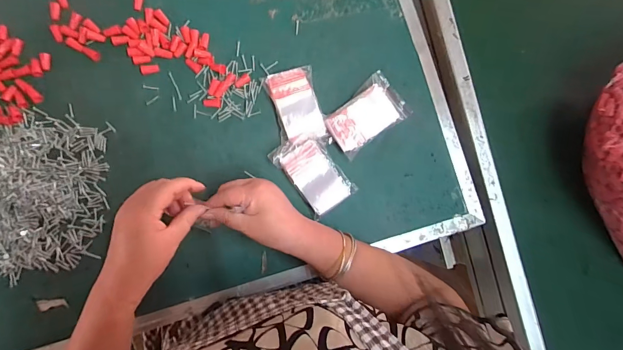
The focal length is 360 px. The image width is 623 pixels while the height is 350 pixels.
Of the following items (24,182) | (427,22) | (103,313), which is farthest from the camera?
(427,22)

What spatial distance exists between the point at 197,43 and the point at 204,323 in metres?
0.37

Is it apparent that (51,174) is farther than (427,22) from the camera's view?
No

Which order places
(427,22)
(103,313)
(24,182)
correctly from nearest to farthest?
(103,313), (24,182), (427,22)

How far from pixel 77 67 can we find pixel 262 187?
0.32m

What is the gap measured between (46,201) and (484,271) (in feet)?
2.13

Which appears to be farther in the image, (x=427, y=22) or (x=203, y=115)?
(x=427, y=22)

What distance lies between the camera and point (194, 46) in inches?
19.71

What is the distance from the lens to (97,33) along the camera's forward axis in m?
0.49

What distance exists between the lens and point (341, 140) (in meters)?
0.49

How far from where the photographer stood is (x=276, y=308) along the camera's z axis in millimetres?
354

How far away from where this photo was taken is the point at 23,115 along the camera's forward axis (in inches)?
18.85

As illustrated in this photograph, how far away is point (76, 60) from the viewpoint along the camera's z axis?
49.1cm

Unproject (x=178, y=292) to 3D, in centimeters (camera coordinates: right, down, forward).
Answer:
(-17.5, 15.5, 47.4)

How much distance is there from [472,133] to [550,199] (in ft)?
0.49

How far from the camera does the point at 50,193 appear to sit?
0.47m

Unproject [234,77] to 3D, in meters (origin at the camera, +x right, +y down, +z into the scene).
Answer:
(-0.106, -0.135, 0.498)

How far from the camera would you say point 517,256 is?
49.8cm

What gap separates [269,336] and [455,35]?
0.48m

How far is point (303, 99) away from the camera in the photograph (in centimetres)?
49.2

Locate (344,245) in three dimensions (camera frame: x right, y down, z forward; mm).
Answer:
(40, 87, 442)

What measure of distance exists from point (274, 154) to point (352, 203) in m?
0.13

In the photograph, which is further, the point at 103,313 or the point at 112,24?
the point at 112,24
